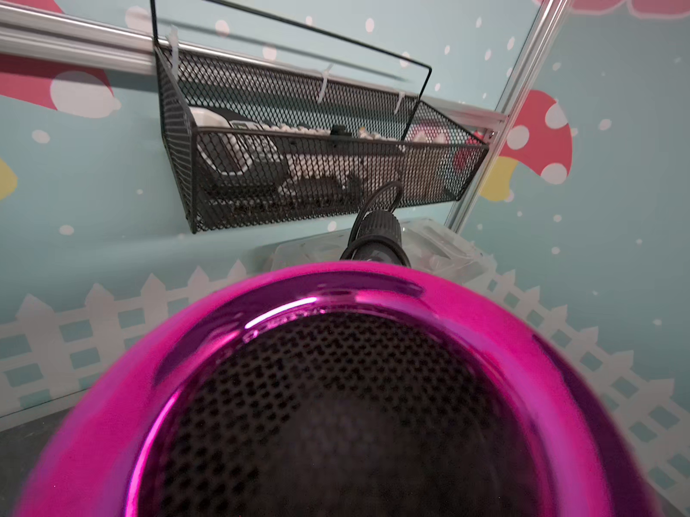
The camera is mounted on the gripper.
- the point at (532, 51) camera depth: 58.6 cm
- the point at (97, 293) range from camera: 37.3 cm
- depth reading for the point at (19, 188): 27.9 cm
- the point at (19, 188) → the point at (17, 35) length: 13.7 cm
- camera-to-point at (36, 230) distance: 30.4 cm
- depth excess of the point at (8, 493) over the point at (17, 35): 10.5 cm
- camera depth of the point at (72, 142): 28.3 cm
